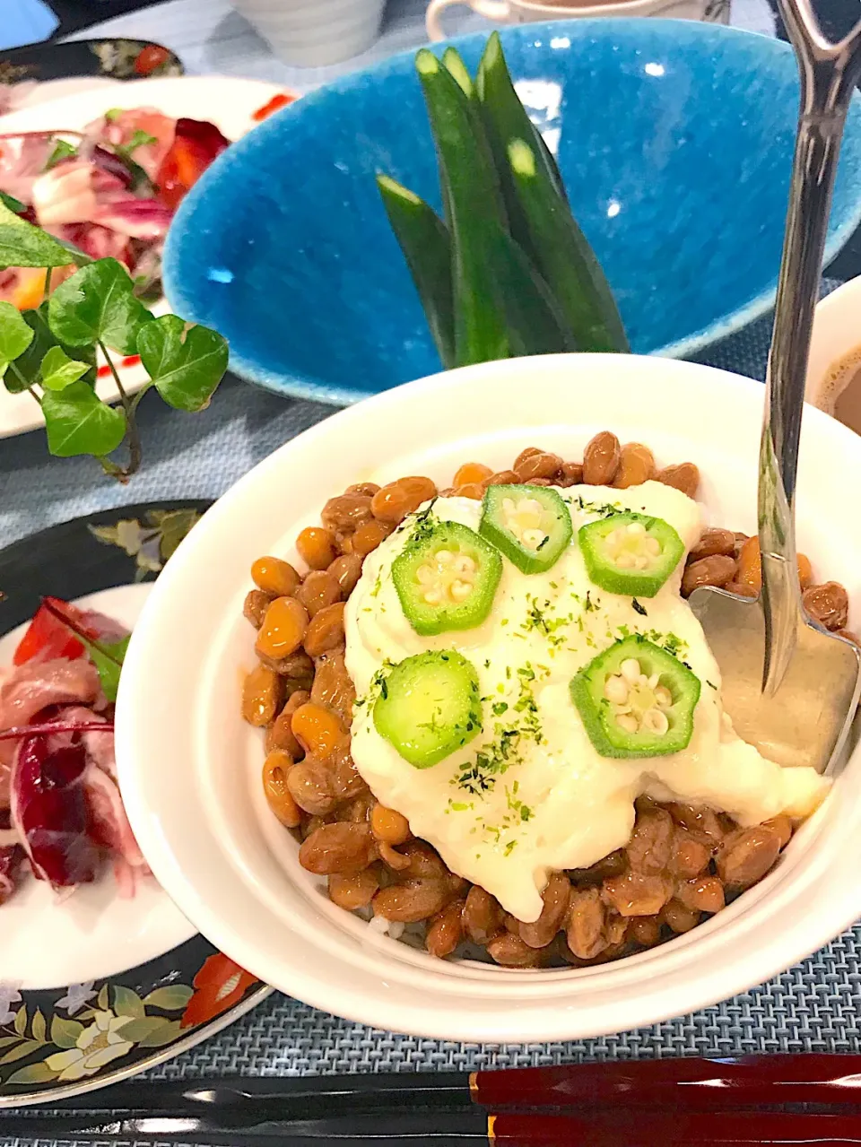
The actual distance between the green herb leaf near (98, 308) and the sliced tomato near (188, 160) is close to 16.7cm.
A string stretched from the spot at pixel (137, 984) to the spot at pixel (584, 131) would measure 32.1cm.
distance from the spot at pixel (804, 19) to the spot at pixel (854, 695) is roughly 14.8cm
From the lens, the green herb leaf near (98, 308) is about 37.8cm away.
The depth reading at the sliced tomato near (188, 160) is 52.1cm.
